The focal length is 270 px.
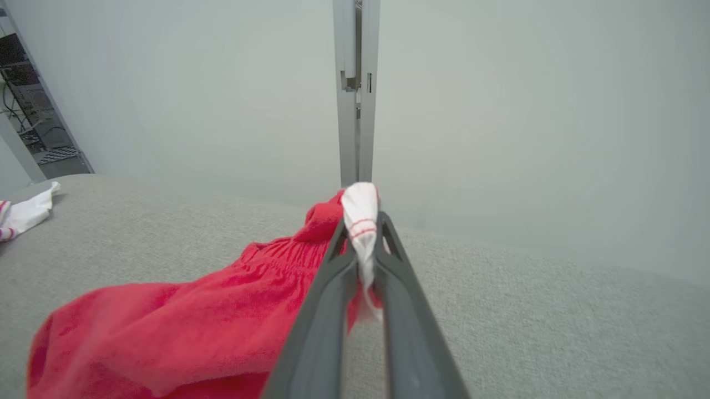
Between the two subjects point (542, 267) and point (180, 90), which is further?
point (180, 90)

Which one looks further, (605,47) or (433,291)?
(605,47)

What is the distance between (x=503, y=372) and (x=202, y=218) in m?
0.359

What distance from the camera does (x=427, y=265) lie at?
0.294 m

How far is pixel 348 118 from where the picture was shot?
576 mm

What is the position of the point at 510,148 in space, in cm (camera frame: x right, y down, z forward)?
(28.7, -9.3, 50.7)

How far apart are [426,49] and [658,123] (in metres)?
0.390

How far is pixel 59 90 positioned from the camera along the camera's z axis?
0.785m

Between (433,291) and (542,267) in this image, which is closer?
(433,291)

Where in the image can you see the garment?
[183,327]

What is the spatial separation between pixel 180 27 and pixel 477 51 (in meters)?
0.600

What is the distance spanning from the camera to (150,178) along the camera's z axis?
2.841ft

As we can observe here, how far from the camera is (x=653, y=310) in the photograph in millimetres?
251

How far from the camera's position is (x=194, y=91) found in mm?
646

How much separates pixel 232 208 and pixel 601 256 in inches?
28.17

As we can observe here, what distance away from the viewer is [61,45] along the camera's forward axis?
2.265 ft

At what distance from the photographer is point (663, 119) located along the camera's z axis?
41.3 cm

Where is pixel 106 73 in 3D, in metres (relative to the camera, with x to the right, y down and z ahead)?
(-0.661, -0.330, 0.699)
